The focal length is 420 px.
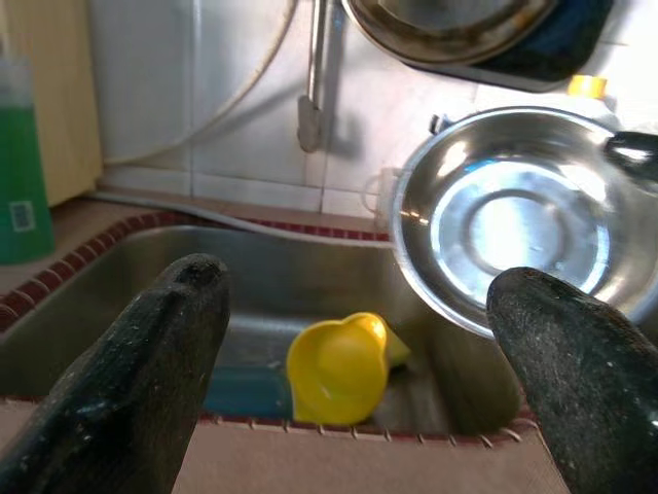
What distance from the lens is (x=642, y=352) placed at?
0.204 ft

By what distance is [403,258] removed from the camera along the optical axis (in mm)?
220

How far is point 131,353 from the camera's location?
61 mm

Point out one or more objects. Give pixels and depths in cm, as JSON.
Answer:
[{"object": "yellow cup", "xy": [338, 369], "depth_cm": 45.5}]

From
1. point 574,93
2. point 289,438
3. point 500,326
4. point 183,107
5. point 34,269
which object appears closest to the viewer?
point 500,326

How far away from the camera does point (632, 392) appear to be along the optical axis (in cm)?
5.8

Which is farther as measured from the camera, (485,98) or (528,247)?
(485,98)

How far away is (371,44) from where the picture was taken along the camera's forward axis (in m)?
0.536

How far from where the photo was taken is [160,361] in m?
0.063

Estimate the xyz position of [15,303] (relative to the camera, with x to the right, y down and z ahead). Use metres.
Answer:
(-0.250, 0.045, 0.320)

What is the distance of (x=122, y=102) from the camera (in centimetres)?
55.2

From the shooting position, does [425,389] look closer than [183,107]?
Yes

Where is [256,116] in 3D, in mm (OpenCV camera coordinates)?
(-107, -177, 566)

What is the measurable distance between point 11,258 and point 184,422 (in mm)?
386

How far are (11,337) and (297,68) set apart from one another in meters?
0.432

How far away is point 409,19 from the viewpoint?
1.528ft

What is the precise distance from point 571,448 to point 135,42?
622 millimetres

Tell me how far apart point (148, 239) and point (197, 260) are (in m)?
0.449
